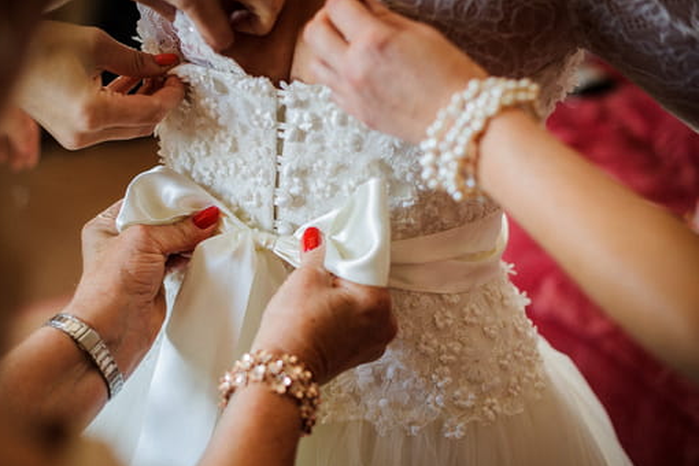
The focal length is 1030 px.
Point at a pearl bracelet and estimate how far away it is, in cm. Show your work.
Position in the image: (466, 130)
Edge pixels: (428, 188), (506, 80)
Apparent size = √((506 - 428)² + (188 - 80)²) = 133 px
Actual size ≈ 9.0 cm
Distance from the camera = focal length × actual size / apparent size = 1030 × 9.0 / 133 = 69.7 cm
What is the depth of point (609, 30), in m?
0.749
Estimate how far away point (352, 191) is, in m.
0.816
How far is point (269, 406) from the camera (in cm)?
71.4
